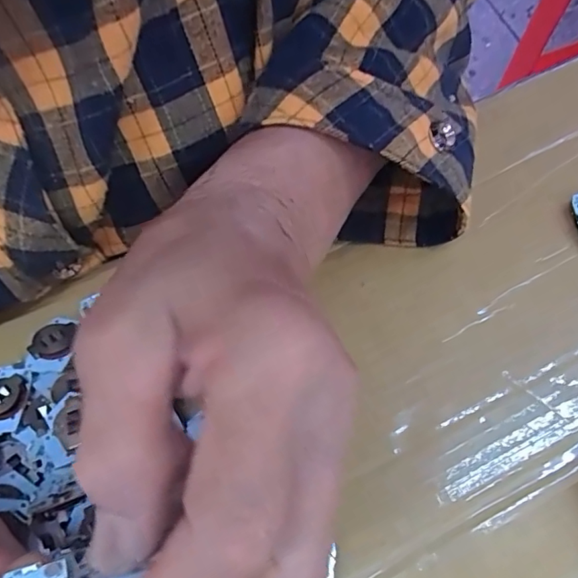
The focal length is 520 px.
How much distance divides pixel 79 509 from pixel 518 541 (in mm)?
176

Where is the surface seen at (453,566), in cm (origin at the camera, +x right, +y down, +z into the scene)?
(6.7, 11.4, 19.0)

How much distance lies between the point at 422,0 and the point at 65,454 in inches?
9.98

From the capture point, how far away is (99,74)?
19.6 cm

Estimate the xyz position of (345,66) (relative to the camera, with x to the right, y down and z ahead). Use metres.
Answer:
(0.024, -0.087, 0.221)

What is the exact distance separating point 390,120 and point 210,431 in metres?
0.153

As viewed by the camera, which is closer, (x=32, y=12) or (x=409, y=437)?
(x=32, y=12)

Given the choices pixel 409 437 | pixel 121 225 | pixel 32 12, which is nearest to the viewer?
pixel 32 12

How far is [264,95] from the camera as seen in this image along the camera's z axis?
0.215 m

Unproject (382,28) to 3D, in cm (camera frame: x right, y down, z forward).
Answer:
(4.4, -11.2, 24.3)

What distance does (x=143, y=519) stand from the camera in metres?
0.133

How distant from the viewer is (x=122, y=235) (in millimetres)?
256

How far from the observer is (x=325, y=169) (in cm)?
20.6

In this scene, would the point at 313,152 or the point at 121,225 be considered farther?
the point at 121,225

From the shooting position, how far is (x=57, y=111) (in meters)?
0.213

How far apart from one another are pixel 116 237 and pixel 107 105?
72 millimetres

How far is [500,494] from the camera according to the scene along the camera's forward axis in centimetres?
20.1

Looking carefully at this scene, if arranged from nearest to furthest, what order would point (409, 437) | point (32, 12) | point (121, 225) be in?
point (32, 12) → point (409, 437) → point (121, 225)

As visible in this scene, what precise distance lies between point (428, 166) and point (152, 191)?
0.387ft

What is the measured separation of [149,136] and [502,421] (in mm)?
190

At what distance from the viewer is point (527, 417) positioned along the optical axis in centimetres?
21.4

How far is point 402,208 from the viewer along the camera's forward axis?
10.34 inches
